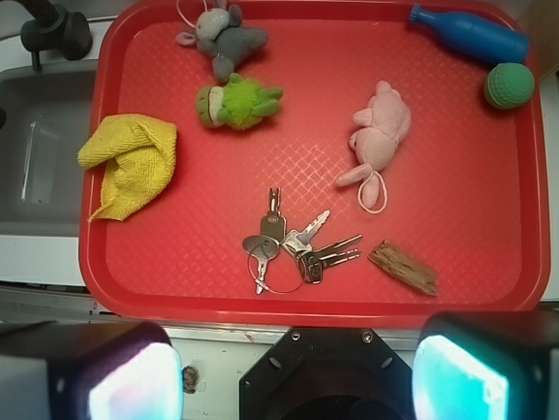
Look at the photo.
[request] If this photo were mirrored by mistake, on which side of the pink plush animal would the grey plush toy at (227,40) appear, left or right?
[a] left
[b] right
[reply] [b]
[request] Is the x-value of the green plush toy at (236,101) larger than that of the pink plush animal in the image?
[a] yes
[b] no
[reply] [b]
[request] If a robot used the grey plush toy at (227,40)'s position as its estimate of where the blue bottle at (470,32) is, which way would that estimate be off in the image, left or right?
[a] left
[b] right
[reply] [a]
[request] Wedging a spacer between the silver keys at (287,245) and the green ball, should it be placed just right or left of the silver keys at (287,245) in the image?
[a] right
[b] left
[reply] [a]
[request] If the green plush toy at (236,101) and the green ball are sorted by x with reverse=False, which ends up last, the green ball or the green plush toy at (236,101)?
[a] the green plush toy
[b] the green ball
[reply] [b]
